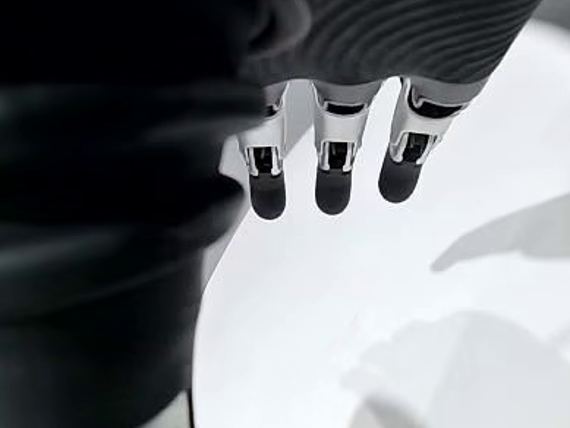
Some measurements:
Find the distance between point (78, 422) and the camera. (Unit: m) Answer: 0.058m
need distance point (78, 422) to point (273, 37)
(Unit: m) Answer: 0.057m
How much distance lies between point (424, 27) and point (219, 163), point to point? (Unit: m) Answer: 0.039m
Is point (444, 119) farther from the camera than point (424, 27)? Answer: yes
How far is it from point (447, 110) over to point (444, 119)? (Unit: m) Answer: 0.006m
